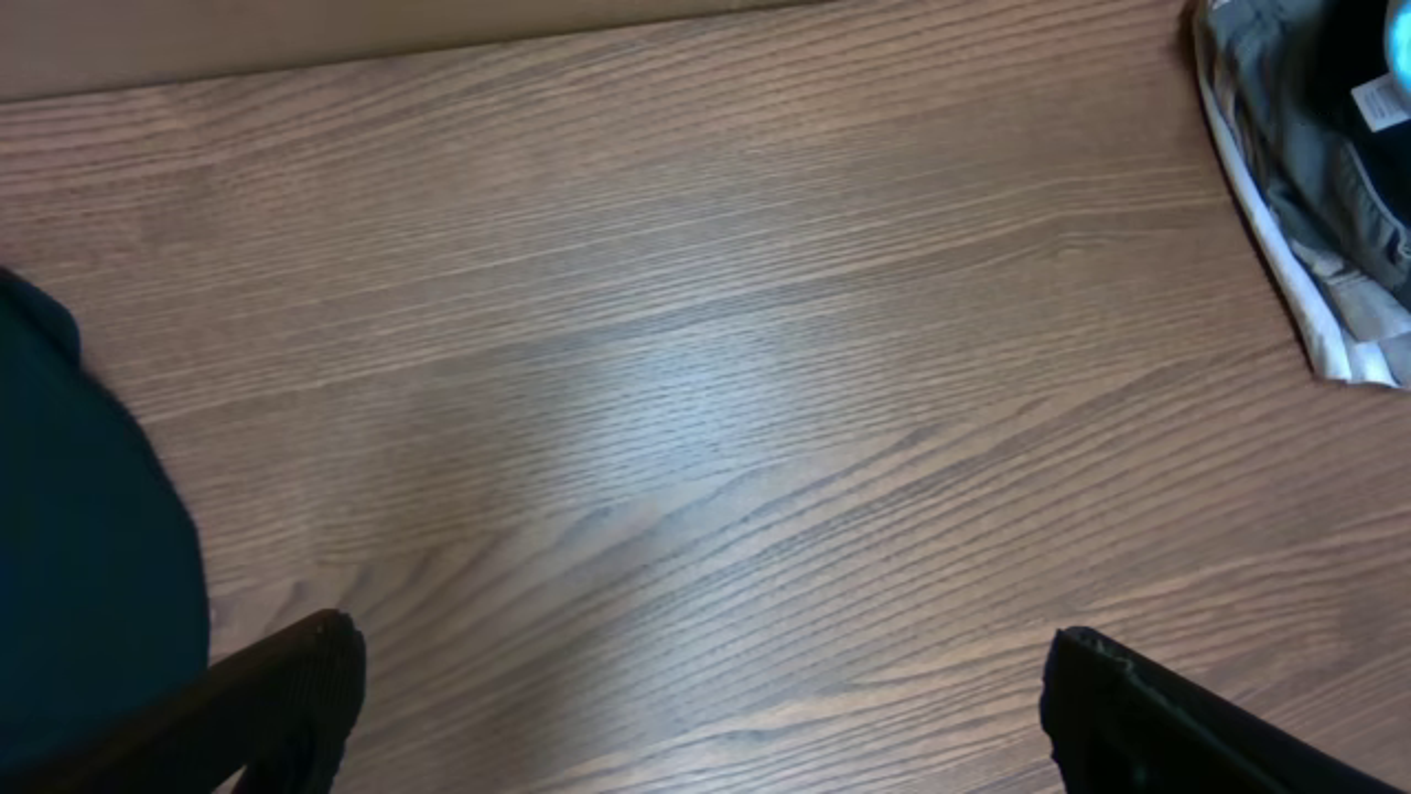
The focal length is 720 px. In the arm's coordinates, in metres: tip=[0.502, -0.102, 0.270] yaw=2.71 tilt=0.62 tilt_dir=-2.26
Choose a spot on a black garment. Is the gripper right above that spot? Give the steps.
Black garment: at (104, 618)
Where the gripper would land: (609, 541)
Error right in the picture ~ -0.222 m
Error up in the picture ~ -0.033 m
Picture right, in the arm's axes = (cos(yaw), sin(yaw)) = (cos(2.71), sin(2.71)) = (-0.908, 0.418)
Picture up, in the arm's axes = (-sin(yaw), cos(yaw)) = (-0.418, -0.908)
Move = error right * picture right + error up * picture up = -0.222 * (-0.908, 0.418) + (-0.033) * (-0.418, -0.908) = (0.215, -0.063) m
Goal = tip + move = (0.502, -0.102) + (0.215, -0.063) = (0.717, -0.165) m
Distance to move = sqrt(0.215**2 + (-0.063)**2) = 0.224 m
Lined up (within 0.02 m)? 0.224 >= 0.02, so no
